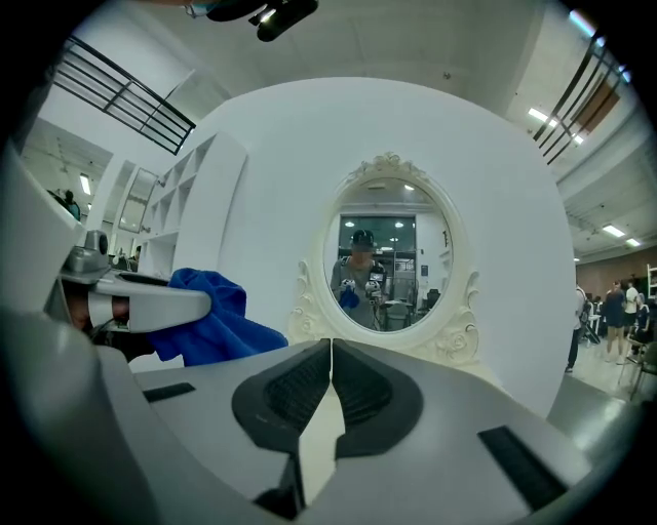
Depth to point (x=316, y=198), please.
a: 38.2 cm
b: 106.0 cm
c: 63.6 cm
d: 22.9 cm
c: 63.6 cm
Which is at less depth: point (x=268, y=275) or point (x=467, y=288)?
a: point (x=467, y=288)
b: point (x=268, y=275)
a: point (x=467, y=288)
How far is point (x=239, y=296) from me, looking through this camera?
a: 23.0 cm
b: 7.0 cm
c: 10.4 cm
d: 15.5 cm
d: 15.5 cm
Tell me how far into the scene point (x=203, y=261) sits, measured from the camera.
a: 66.7 cm
b: 114.7 cm
c: 197.2 cm
a: 66.7 cm
Depth to point (x=360, y=169), please.
a: 90.9 cm
b: 55.3 cm
b: 55.3 cm
What depth would a depth sensor at the camera report for point (x=412, y=248)?
a: 83.4 cm
b: 214.3 cm
c: 52.0 cm
d: 133.7 cm
c: 52.0 cm
If you measured straight from point (x=239, y=296) to point (x=360, y=169) with a ruler, what would you get?
a: 61.6 cm
b: 22.8 cm
c: 101.4 cm
d: 37.5 cm
a: 61.6 cm
